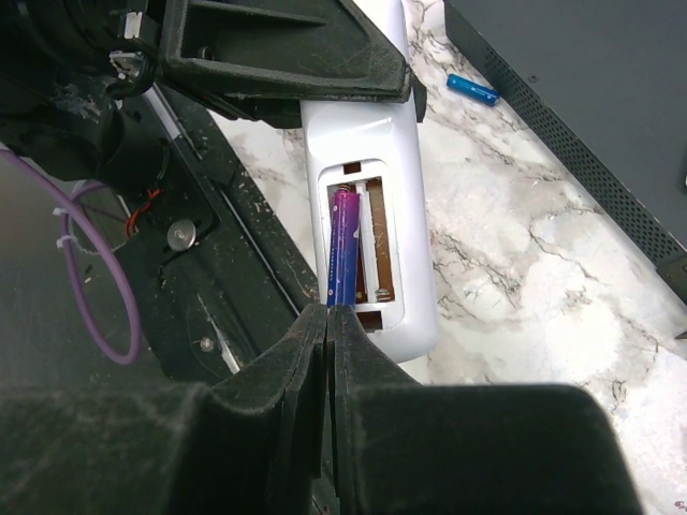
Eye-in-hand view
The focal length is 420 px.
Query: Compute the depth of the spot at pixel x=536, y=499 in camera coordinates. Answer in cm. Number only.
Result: 2.9
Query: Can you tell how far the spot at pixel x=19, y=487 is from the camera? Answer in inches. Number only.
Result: 1.2
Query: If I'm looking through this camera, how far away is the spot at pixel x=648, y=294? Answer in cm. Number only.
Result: 27.1
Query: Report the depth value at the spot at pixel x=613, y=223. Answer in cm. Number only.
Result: 28.6
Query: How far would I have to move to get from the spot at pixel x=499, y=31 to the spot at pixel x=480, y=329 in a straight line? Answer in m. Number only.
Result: 0.210
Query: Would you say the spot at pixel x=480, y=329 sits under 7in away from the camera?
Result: No
